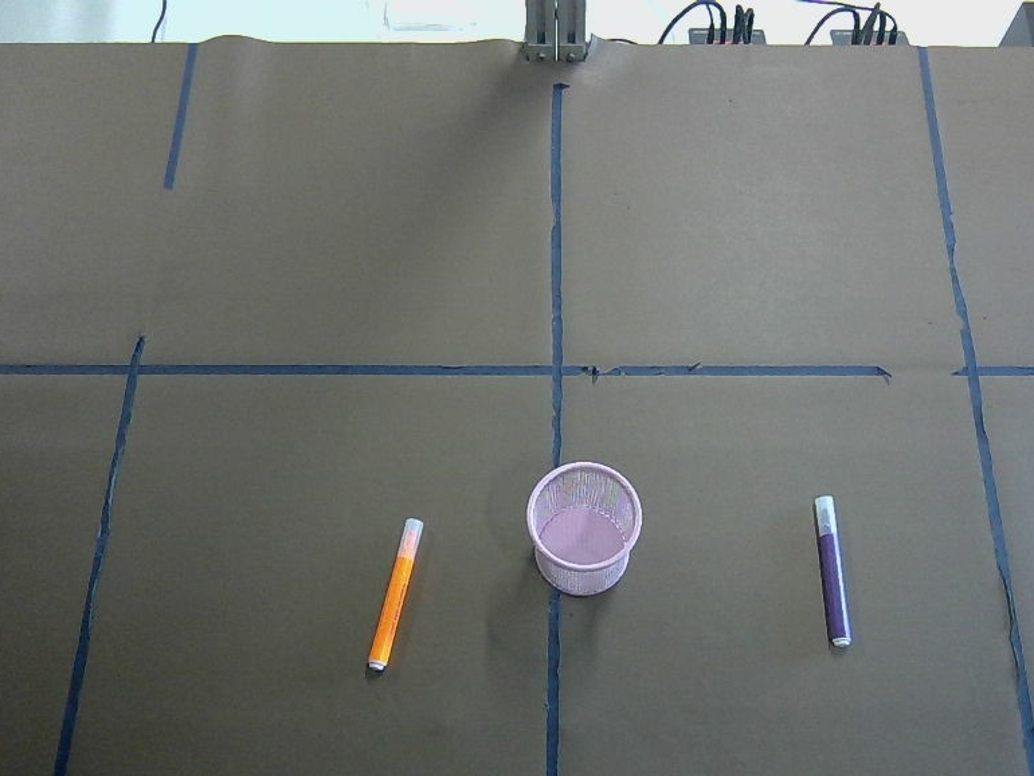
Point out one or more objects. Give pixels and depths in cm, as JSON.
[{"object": "aluminium frame post", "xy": [556, 30], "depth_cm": 98.8}]
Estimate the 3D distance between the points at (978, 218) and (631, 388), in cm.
41.2
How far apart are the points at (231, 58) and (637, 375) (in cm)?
57.2
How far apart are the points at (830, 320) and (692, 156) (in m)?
0.233
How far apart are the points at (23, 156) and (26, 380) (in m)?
0.264
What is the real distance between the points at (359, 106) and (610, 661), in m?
0.654
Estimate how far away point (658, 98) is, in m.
1.019
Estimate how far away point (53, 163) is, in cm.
97.7
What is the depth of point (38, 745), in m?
0.768
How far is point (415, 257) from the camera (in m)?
0.942
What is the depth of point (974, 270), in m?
0.941
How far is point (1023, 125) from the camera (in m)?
1.013
